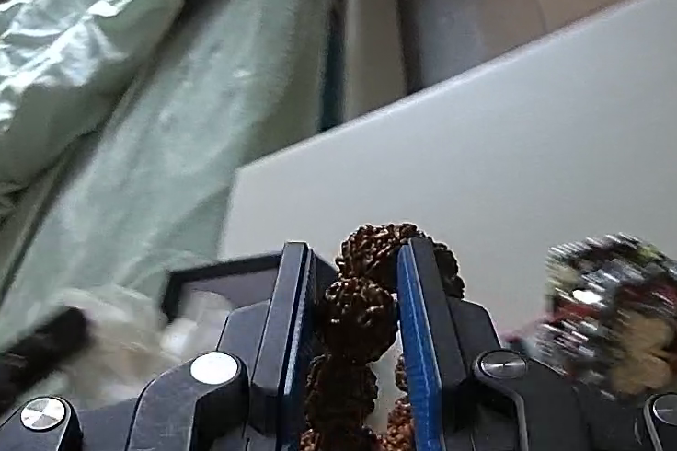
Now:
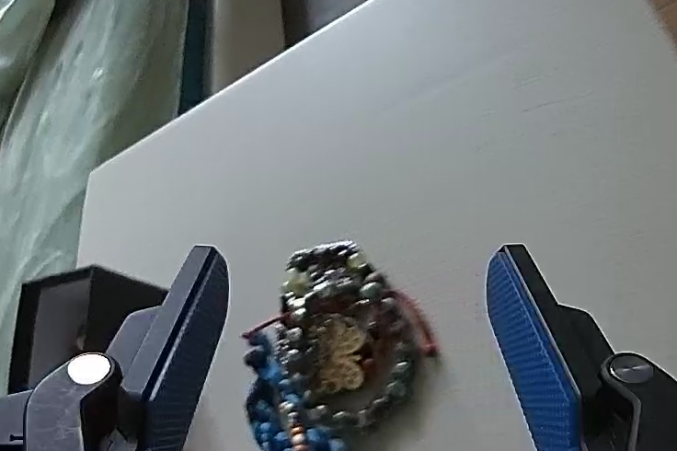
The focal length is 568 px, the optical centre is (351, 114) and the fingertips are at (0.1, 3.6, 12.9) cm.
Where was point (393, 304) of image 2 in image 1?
out of view
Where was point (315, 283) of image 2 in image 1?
[592, 276]
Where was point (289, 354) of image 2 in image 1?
[576, 351]
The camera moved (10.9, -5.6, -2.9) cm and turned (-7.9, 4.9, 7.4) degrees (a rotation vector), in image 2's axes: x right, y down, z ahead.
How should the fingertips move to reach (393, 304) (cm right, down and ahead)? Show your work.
Same point in image 1: out of view, so can't triangulate
Estimated depth ≈ 23.4 cm
Right of the camera ≈ 1.8 cm
Down from the camera ≈ 8.1 cm
Offset = (right, down, depth) - fingertips = (1.8, 8.1, 23.4) - (0.1, 3.6, 12.9) = (1.7, 4.5, 10.5) cm
Is that point where the fingertips would close? no
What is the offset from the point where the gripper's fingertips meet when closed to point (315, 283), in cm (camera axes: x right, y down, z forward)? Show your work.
Same point in image 1: (592, 276)
Lens distortion: too large to triangulate
Estimated depth ≈ 26.6 cm
Right of the camera ≈ -1.7 cm
Down from the camera ≈ 8.1 cm
Offset = (right, down, depth) - fingertips = (-1.7, 8.1, 26.6) - (0.1, 3.6, 12.9) = (-1.8, 4.5, 13.7) cm
Is that point where the fingertips would close? no
